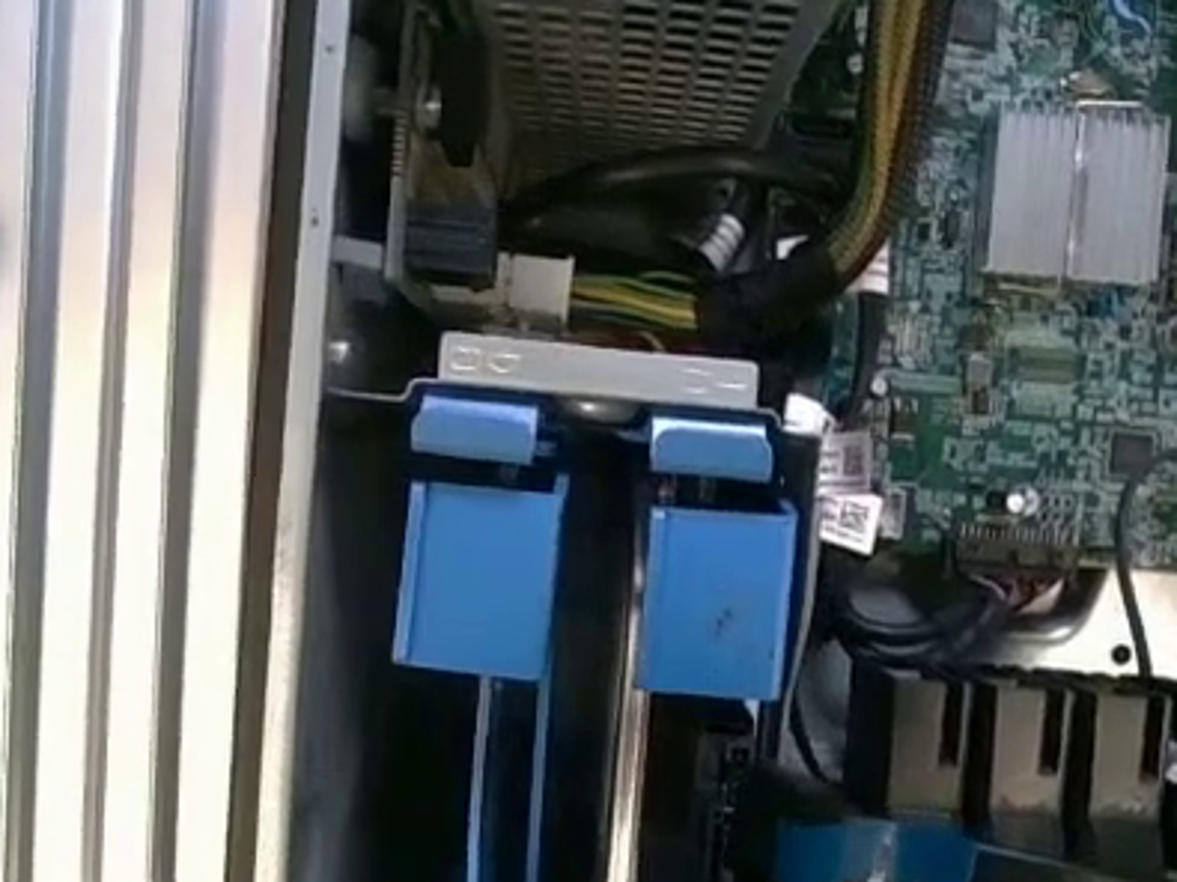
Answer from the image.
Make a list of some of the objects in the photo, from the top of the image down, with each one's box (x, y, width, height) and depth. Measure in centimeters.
- silver heat sink: [977, 104, 191, 182], 29.3 cm
- black cable bundle: [504, 146, 336, 83], 22.1 cm
- black cable bundle: [834, 292, 54, 137], 24.9 cm
- black cable bundle: [822, 563, 188, 113], 31.1 cm

